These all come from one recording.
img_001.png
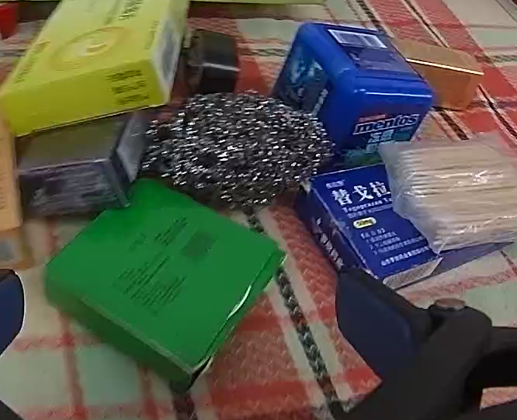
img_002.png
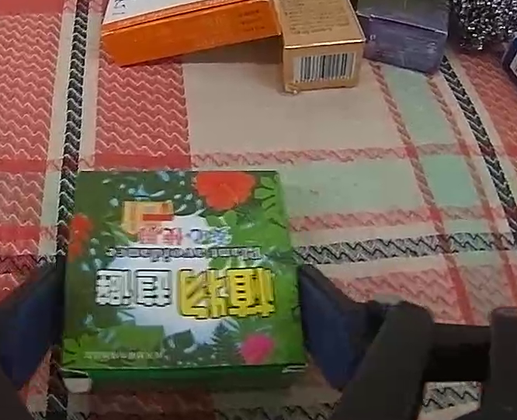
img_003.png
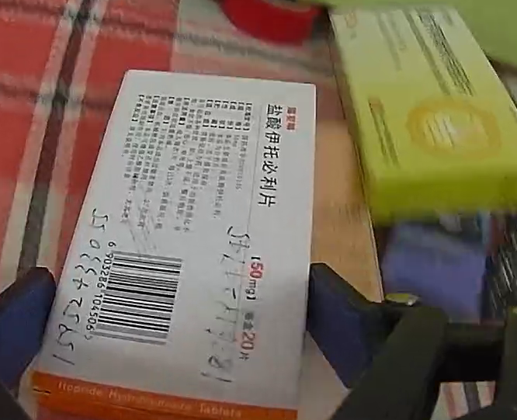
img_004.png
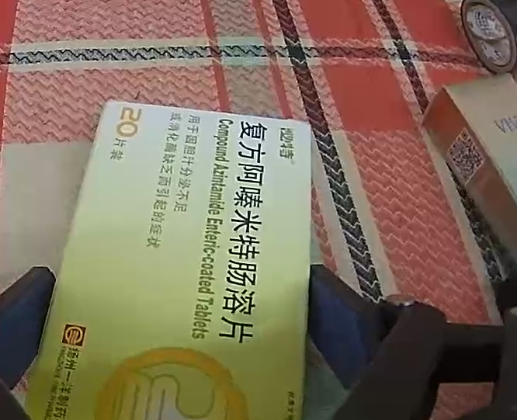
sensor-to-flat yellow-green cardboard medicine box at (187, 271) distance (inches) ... 5.6
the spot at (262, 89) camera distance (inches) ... 8.3
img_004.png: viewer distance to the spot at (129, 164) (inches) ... 6.1
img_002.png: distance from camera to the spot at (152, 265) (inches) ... 5.6
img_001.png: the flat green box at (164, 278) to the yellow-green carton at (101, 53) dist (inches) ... 3.7
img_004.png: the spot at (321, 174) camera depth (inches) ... 7.7
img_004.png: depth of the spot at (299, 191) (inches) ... 6.2
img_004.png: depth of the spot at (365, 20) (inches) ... 9.7
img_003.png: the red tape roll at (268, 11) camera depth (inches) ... 10.0
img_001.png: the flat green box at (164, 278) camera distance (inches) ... 7.4
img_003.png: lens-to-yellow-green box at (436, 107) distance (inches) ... 8.3
